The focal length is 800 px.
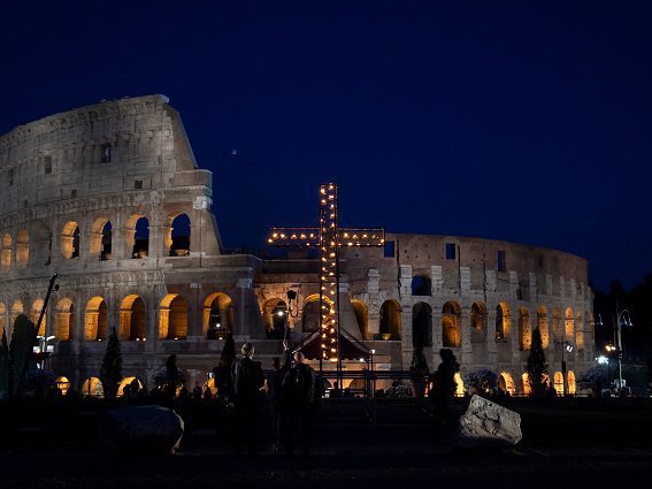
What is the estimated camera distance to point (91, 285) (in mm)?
39633

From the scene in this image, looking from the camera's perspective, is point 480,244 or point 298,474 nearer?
point 298,474

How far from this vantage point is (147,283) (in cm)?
3853

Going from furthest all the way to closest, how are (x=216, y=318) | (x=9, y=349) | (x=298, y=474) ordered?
(x=216, y=318) → (x=9, y=349) → (x=298, y=474)

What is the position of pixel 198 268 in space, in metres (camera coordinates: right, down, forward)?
(-6.05, 1.15, 37.81)

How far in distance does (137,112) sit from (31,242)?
9241mm

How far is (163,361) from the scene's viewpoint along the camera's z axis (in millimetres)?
37577

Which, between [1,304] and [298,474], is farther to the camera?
[1,304]

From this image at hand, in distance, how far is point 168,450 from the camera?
36.6 feet

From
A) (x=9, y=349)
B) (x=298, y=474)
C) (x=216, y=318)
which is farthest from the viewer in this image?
(x=216, y=318)

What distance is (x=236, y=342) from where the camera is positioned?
120 ft

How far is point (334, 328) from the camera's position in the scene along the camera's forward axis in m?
32.4

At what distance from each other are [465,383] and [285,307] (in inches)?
439

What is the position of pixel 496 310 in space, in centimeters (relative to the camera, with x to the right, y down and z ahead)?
(974, 375, 4540)

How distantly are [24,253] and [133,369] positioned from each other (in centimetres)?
1069

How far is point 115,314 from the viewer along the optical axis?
38.8 meters

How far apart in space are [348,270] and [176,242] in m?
11.0

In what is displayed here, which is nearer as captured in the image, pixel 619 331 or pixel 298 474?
pixel 298 474

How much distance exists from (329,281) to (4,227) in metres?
21.4

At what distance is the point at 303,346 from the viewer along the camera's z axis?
31734 millimetres

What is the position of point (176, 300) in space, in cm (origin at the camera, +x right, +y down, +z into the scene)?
(-814, 307, 4343)

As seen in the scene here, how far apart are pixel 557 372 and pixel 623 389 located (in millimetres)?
13593

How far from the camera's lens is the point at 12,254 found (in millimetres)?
43332
